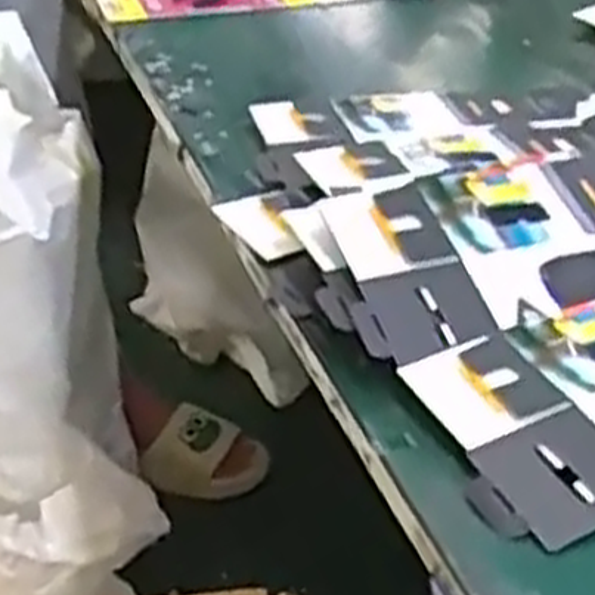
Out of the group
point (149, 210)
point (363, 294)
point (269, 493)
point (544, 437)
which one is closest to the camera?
point (544, 437)

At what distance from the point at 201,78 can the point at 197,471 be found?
77.4cm

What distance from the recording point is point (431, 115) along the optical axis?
3.231 feet

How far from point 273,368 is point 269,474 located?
0.167 meters

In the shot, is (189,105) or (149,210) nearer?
(189,105)

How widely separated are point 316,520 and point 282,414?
0.195 meters

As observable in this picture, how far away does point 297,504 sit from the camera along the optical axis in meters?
1.699

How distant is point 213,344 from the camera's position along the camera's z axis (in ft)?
6.266

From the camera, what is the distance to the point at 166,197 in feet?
6.207

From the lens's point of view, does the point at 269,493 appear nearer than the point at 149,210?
Yes

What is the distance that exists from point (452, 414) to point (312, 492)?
1088 millimetres

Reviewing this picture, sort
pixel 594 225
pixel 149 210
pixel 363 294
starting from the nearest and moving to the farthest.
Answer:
pixel 363 294 → pixel 594 225 → pixel 149 210

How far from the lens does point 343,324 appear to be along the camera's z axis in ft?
2.303

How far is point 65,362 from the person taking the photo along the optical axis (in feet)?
4.281

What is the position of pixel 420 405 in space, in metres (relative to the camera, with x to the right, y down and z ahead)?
(0.069, 0.061, 0.656)

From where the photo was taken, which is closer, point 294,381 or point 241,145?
point 241,145

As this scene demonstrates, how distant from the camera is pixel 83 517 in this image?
3.968 ft

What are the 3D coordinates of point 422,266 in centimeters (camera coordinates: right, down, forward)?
(7.8, -1.9, 72.3)

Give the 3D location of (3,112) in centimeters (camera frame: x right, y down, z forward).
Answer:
(-30.5, -19.2, 121.8)

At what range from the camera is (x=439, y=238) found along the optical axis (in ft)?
2.438

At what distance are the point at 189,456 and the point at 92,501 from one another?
1.523 feet

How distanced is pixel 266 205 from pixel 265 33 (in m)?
0.458

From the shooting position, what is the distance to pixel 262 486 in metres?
1.742
